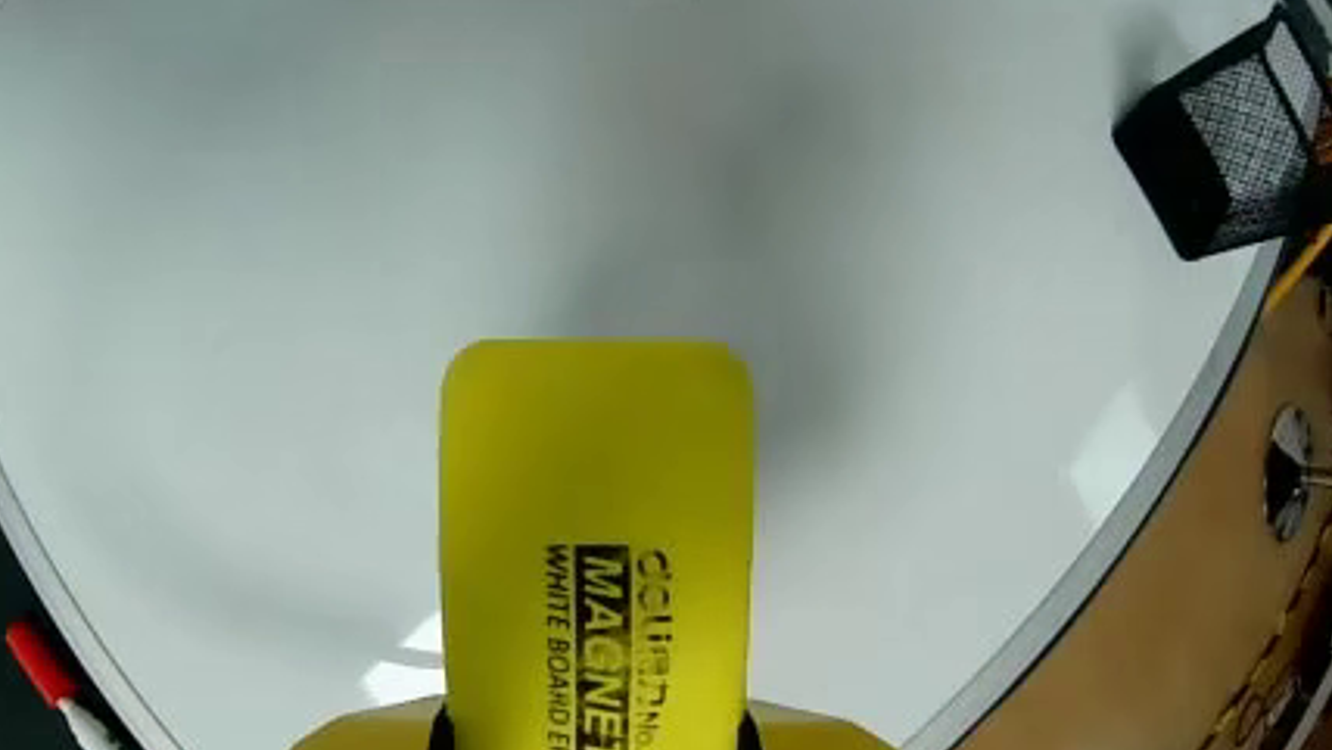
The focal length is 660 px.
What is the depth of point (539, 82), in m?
0.194
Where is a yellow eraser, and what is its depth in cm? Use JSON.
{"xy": [595, 459], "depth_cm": 9.3}
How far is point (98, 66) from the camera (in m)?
0.190
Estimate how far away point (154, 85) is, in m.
0.191
